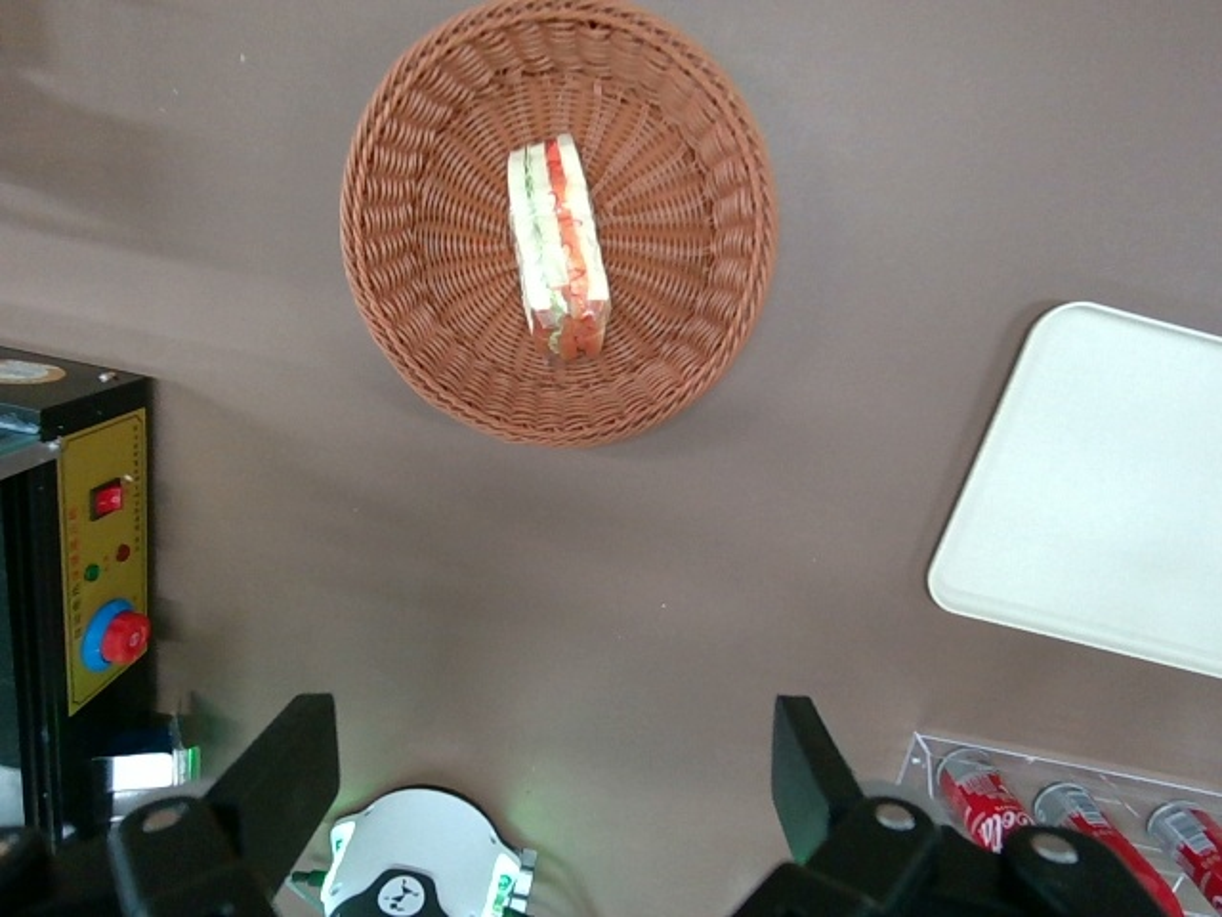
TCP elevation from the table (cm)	43.5
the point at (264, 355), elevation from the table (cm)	0.0
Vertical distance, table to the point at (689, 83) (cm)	4.6
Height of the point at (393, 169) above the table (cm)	3.2
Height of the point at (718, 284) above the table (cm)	2.4
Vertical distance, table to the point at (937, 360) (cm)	0.0
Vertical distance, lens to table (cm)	57.3
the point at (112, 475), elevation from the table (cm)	5.7
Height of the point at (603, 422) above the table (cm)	4.9
